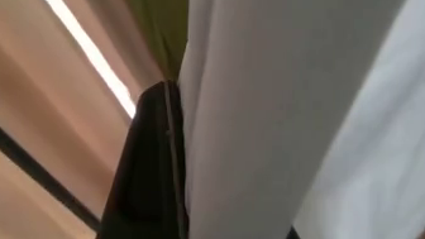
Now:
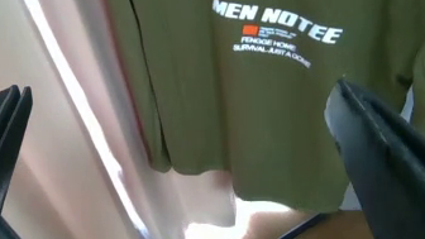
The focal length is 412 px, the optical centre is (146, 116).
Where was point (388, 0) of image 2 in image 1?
out of view
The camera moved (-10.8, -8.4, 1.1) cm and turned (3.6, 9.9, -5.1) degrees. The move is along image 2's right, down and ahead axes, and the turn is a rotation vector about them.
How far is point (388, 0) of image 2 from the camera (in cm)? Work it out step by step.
Match in image 1: out of view, so can't triangulate
Estimated depth: about 38.4 cm
